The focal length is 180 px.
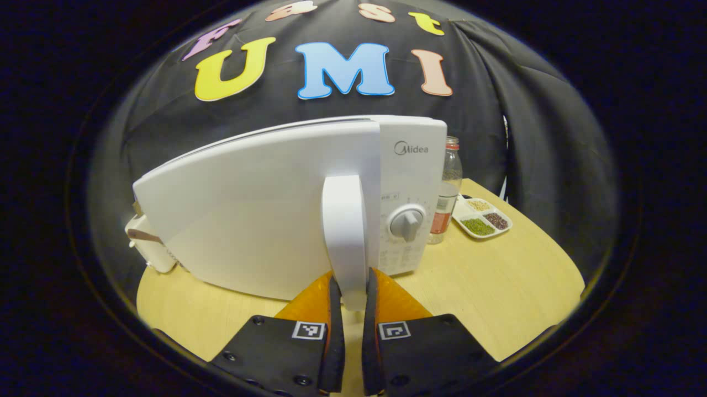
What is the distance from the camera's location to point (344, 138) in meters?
0.10

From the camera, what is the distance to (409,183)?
0.17 metres

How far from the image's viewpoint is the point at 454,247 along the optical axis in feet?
1.00

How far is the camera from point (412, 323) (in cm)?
6.1

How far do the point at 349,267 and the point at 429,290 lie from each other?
21.3 centimetres

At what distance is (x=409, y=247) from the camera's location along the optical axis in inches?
8.52

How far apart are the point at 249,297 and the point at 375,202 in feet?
0.98

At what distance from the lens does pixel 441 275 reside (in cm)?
25.1

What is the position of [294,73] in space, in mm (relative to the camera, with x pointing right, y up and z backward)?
(-210, 522, -443)

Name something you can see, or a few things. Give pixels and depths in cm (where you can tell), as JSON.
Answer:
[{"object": "small white appliance", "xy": [146, 248]}, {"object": "bottle", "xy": [446, 187], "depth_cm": 25.6}, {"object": "white microwave oven", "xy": [411, 182], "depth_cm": 16.5}]

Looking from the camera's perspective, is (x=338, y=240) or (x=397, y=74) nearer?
(x=338, y=240)

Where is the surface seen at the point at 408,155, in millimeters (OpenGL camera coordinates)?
(50, 48, -149)

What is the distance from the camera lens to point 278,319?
6.5 centimetres

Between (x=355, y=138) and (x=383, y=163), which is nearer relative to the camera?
(x=355, y=138)

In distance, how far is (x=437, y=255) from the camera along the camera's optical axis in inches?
11.60

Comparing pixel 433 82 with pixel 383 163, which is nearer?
pixel 383 163

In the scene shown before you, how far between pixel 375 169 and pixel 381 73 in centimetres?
66.4

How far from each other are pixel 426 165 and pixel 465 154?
74.7 cm
